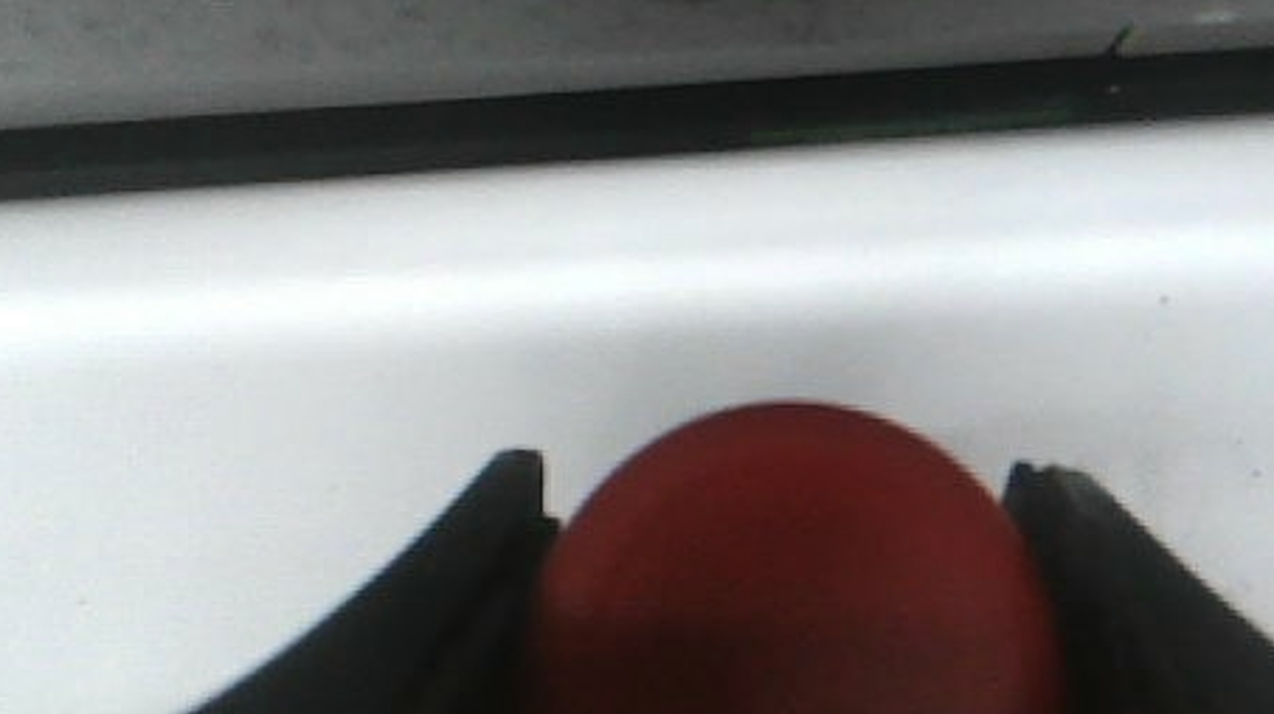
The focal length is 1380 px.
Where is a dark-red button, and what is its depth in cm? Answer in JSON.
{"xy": [791, 684], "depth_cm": 9.5}
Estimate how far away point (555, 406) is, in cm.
17.4
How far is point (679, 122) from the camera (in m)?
0.182
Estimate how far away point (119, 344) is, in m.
0.174
